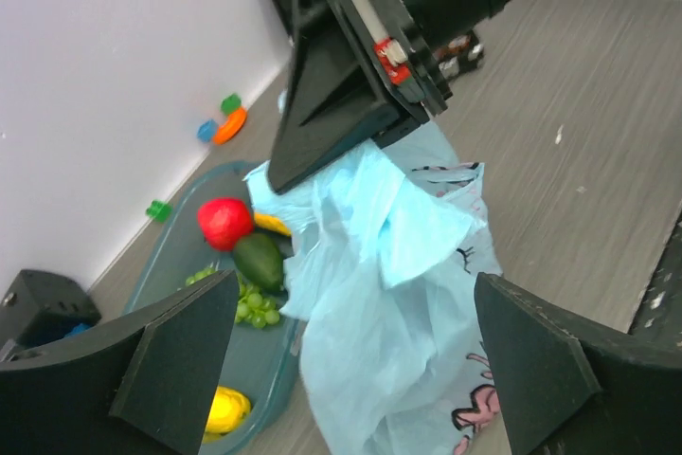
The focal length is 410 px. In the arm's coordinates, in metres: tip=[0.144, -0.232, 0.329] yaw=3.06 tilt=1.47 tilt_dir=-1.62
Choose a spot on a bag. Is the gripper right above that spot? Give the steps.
Bag: pixel (386, 223)
Going straight down, the gripper lands at: (386, 319)
Offset right in the picture ≈ 0.010 m
Offset up in the picture ≈ 0.031 m
Picture right, in the arm's axes = (cos(yaw), sin(yaw)) = (cos(3.06), sin(3.06)) = (-0.997, 0.082)
Picture up, in the arm's axes = (-sin(yaw), cos(yaw)) = (-0.082, -0.997)
Move = offset right × picture right + offset up × picture up = 0.010 × (-0.997, 0.082) + 0.031 × (-0.082, -0.997) = (-0.013, -0.030) m
New position = tip + move = (0.144, -0.232) + (-0.013, -0.030) = (0.131, -0.262) m
Length of the move = √((-0.013)² + (-0.030)²) = 0.033 m
Lined up (within 0.02 m)? 0.033 ≥ 0.02, so no
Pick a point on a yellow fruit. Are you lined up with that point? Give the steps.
Yellow fruit: pixel (230, 409)
Going straight down, the gripper lands at: (386, 319)
Offset right in the picture ≈ -0.249 m
Offset up in the picture ≈ 0.018 m (measured in the arm's xy plane; from this camera angle, the point appears below the landing spot)
Picture right, in the arm's axes = (cos(yaw), sin(yaw)) = (cos(3.06), sin(3.06)) = (-0.997, 0.082)
Picture up, in the arm's axes = (-sin(yaw), cos(yaw)) = (-0.082, -0.997)
Move = offset right × picture right + offset up × picture up = -0.249 × (-0.997, 0.082) + 0.018 × (-0.082, -0.997) = (0.247, -0.038) m
New position = tip + move = (0.144, -0.232) + (0.247, -0.038) = (0.391, -0.270) m
Length of the move = √(0.247² + (-0.038)²) = 0.250 m
Lined up (within 0.02 m)? 0.250 ≥ 0.02, so no
